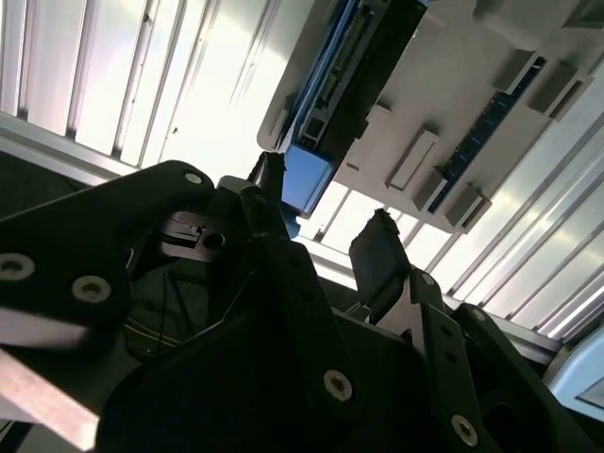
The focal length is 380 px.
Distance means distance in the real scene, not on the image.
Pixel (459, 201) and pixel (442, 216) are 21 millimeters apart.
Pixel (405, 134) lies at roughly 306 millimeters from the camera.
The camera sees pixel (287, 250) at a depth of 92 millimeters.
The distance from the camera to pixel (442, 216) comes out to 344 millimeters.
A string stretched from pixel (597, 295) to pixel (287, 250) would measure 449 millimeters.
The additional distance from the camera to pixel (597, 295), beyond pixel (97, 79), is 101 millimeters.
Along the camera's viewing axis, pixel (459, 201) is 331 millimeters out.
